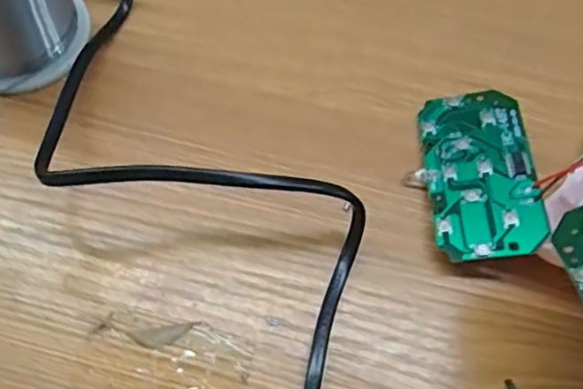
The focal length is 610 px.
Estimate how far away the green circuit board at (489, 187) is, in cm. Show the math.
Endpoints: (455, 96), (497, 258)
Physical size: about 6.3 cm
Size in the image = sqrt((497 - 455)^2 + (258 - 96)^2) = 167 px
Depth = focal length * physical size / size in the image = 610 * 6.3 / 167 = 23.0 cm
